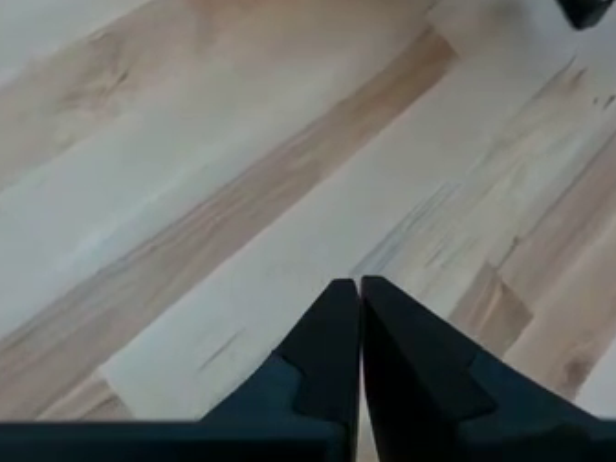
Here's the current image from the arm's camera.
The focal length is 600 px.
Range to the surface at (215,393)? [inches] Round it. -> 10 in
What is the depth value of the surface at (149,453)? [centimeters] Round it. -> 4 cm
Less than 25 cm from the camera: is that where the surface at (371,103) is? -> No
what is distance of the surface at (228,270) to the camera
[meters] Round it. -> 0.28 m
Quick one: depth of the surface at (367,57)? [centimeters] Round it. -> 35 cm
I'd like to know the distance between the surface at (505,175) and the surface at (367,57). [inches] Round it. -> 4 in
